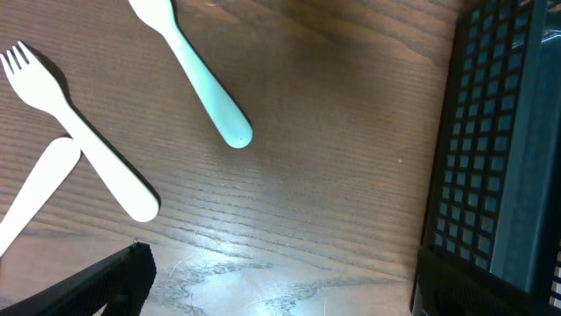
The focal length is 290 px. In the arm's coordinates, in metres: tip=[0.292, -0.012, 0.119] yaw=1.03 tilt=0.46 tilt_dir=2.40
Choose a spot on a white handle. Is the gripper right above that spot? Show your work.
White handle: pixel (59, 158)
Where the gripper would land: (265, 199)
Gap right in the picture ≈ -0.154 m
Gap up in the picture ≈ 0.030 m
Picture right, in the arm's axes = (cos(yaw), sin(yaw)) = (cos(1.03), sin(1.03)) = (0.515, 0.857)
Picture up, in the arm's axes = (-sin(yaw), cos(yaw)) = (-0.857, 0.515)
Move = gap right × picture right + gap up × picture up = -0.154 × (0.515, 0.857) + 0.030 × (-0.857, 0.515) = (-0.105, -0.117) m
Goal = tip + move = (0.292, -0.012) + (-0.105, -0.117) = (0.187, -0.129) m
Distance to move = √((-0.105)² + (-0.117)²) = 0.157 m
Lined up (within 0.02 m)? 0.157 ≥ 0.02, so no
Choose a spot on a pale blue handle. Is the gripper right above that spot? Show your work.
Pale blue handle: pixel (229, 118)
Where the gripper would land: (265, 199)
Gap right in the picture ≈ -0.028 m
Gap up in the picture ≈ 0.062 m
Picture right, in the arm's axes = (cos(yaw), sin(yaw)) = (cos(1.03), sin(1.03)) = (0.515, 0.857)
Picture up, in the arm's axes = (-sin(yaw), cos(yaw)) = (-0.857, 0.515)
Move = gap right × picture right + gap up × picture up = -0.028 × (0.515, 0.857) + 0.062 × (-0.857, 0.515) = (-0.068, 0.008) m
Goal = tip + move = (0.292, -0.012) + (-0.068, 0.008) = (0.224, -0.004) m
Distance to move = √((-0.068)² + 0.008²) = 0.068 m
Lined up (within 0.02 m)? 0.068 ≥ 0.02, so no
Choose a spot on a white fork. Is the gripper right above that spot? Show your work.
White fork: pixel (36, 86)
Where the gripper would land: (265, 199)
Gap right in the picture ≈ -0.166 m
Gap up in the picture ≈ 0.082 m
Picture right, in the arm's axes = (cos(yaw), sin(yaw)) = (cos(1.03), sin(1.03)) = (0.515, 0.857)
Picture up, in the arm's axes = (-sin(yaw), cos(yaw)) = (-0.857, 0.515)
Move = gap right × picture right + gap up × picture up = -0.166 × (0.515, 0.857) + 0.082 × (-0.857, 0.515) = (-0.156, -0.100) m
Goal = tip + move = (0.292, -0.012) + (-0.156, -0.100) = (0.136, -0.112) m
Distance to move = √((-0.156)² + (-0.100)²) = 0.185 m
Lined up (within 0.02 m)? 0.185 ≥ 0.02, so no
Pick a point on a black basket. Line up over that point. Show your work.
Black basket: pixel (492, 233)
Where the gripper would land: (265, 199)
Gap right in the picture ≈ 0.128 m
Gap up in the picture ≈ -0.009 m
Picture right, in the arm's axes = (cos(yaw), sin(yaw)) = (cos(1.03), sin(1.03)) = (0.515, 0.857)
Picture up, in the arm's axes = (-sin(yaw), cos(yaw)) = (-0.857, 0.515)
Move = gap right × picture right + gap up × picture up = 0.128 × (0.515, 0.857) + (-0.009) × (-0.857, 0.515) = (0.074, 0.105) m
Goal = tip + move = (0.292, -0.012) + (0.074, 0.105) = (0.366, 0.093) m
Distance to move = √(0.074² + 0.105²) = 0.128 m
Lined up before the move (within 0.02 m)? 0.128 ≥ 0.02, so no
